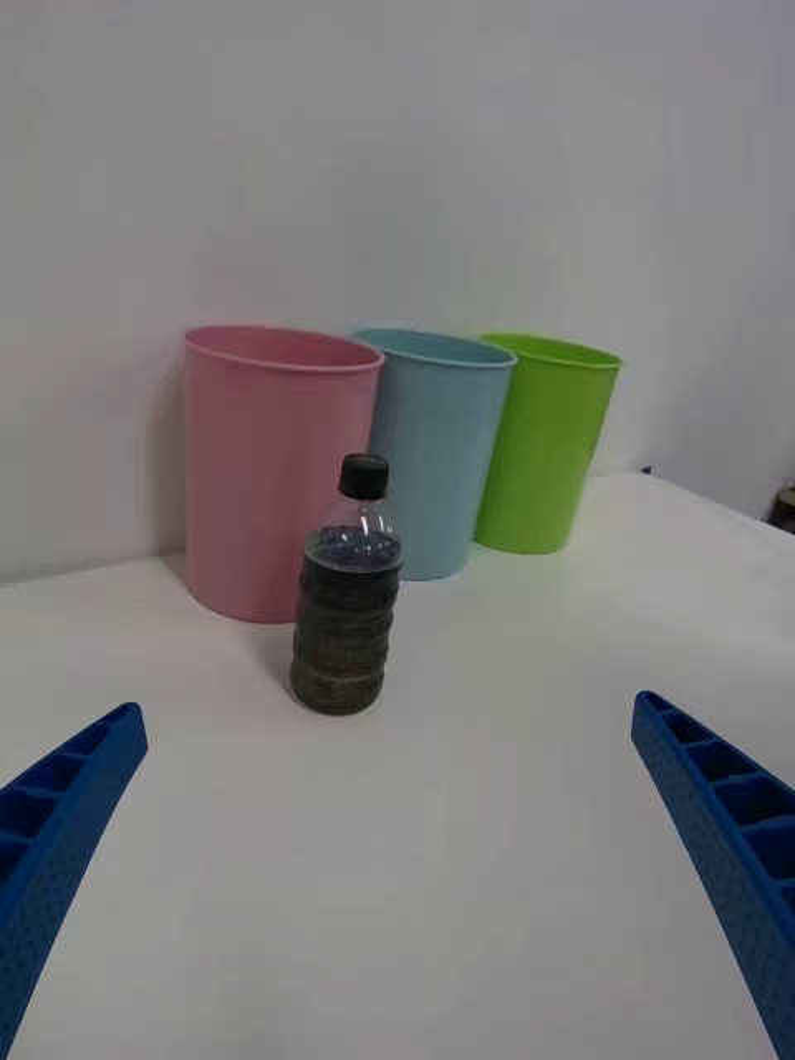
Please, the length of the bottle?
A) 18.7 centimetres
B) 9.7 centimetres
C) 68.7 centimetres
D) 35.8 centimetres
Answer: A
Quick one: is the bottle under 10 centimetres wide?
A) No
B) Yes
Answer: B
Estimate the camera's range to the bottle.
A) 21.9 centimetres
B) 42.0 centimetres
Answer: B
